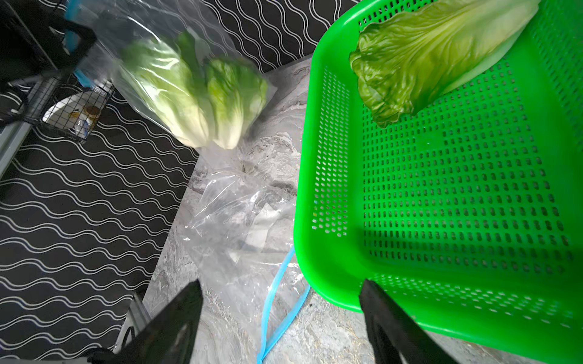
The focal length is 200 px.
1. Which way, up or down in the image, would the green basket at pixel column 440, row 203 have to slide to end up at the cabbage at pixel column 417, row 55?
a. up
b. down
a
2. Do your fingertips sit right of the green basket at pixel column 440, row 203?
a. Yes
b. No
b
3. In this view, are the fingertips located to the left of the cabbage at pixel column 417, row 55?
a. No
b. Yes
b
